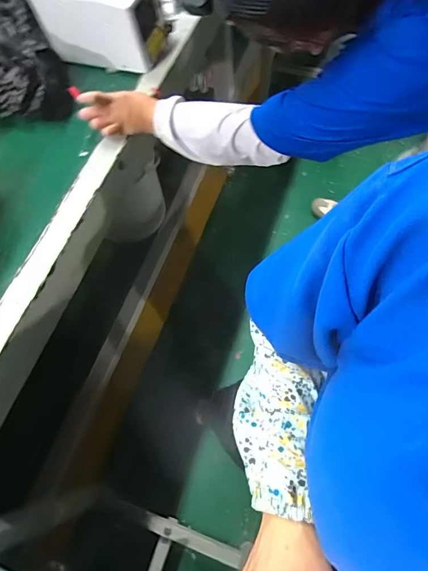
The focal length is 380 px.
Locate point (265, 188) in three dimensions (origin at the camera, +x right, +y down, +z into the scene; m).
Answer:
(0.206, -0.388, 1.470)

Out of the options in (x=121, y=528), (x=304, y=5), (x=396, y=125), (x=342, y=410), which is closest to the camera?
(x=342, y=410)

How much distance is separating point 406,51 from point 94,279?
45.79 inches

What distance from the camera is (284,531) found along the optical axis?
0.316 metres

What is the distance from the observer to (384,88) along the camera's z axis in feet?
1.487

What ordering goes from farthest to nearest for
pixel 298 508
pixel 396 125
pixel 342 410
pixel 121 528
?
pixel 121 528, pixel 396 125, pixel 298 508, pixel 342 410

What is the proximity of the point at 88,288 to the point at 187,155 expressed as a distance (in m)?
0.787

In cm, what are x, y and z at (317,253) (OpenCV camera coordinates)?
(6.8, -2.2, 24.8)

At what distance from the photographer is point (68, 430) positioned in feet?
3.867

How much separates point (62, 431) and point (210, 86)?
1.161m

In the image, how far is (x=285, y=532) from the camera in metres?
0.315

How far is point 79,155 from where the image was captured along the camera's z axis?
701 millimetres

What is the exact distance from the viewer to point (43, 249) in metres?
0.614

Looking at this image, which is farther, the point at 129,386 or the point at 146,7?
the point at 129,386

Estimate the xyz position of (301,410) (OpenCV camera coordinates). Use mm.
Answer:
(76, 108, 336)

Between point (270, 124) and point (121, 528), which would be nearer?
point (270, 124)

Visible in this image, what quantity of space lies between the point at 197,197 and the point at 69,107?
30.05 inches

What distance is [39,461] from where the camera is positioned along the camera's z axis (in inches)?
43.63

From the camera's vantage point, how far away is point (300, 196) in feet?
4.890

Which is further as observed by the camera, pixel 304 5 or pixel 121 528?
pixel 121 528

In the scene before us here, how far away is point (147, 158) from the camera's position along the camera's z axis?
1.154 metres

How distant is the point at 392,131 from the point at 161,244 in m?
0.930

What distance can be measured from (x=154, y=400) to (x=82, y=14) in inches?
42.28
